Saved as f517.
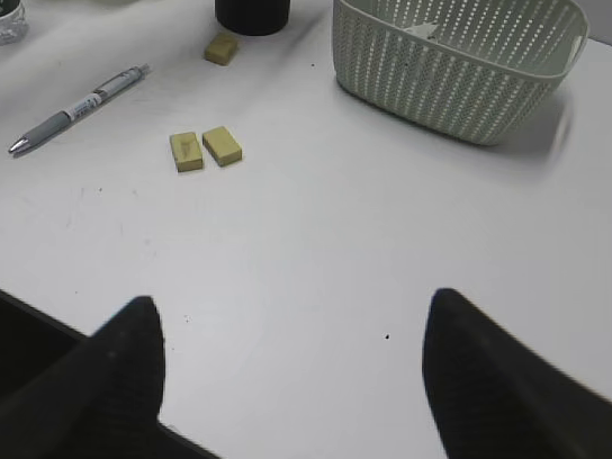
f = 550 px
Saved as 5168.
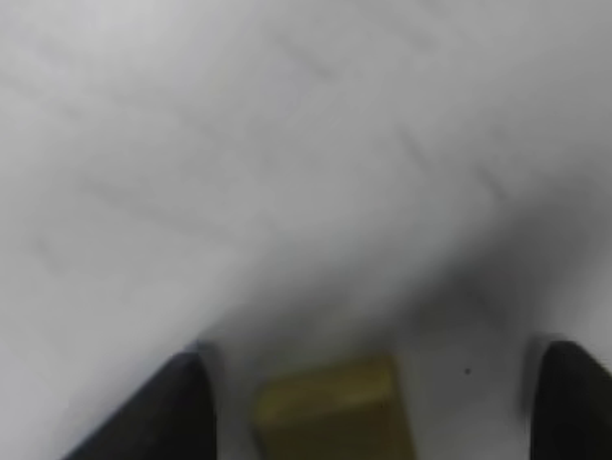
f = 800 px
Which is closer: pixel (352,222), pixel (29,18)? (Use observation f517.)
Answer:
Pixel (352,222).
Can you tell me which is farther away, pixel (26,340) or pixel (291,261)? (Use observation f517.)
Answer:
It's pixel (26,340).
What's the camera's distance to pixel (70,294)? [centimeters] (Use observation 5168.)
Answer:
12.0 centimetres.
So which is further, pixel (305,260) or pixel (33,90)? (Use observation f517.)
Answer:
Pixel (33,90), it's more distant.
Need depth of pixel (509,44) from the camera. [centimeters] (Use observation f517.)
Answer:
Roughly 55.2 centimetres.
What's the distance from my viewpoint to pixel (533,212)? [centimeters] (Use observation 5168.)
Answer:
I'd estimate 11.1 centimetres.
